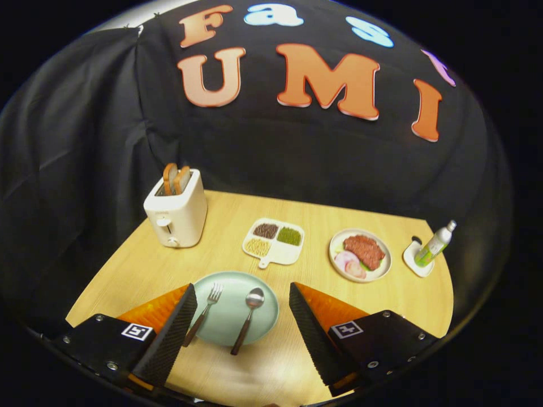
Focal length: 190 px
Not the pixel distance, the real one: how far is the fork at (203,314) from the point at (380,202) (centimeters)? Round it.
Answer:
82 cm
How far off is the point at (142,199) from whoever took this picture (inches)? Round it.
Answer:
33 in
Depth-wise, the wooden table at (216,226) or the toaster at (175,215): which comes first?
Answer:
The toaster
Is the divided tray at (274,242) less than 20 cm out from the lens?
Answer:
No
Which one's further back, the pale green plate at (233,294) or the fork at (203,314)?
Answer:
The pale green plate
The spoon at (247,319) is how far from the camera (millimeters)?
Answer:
305 mm
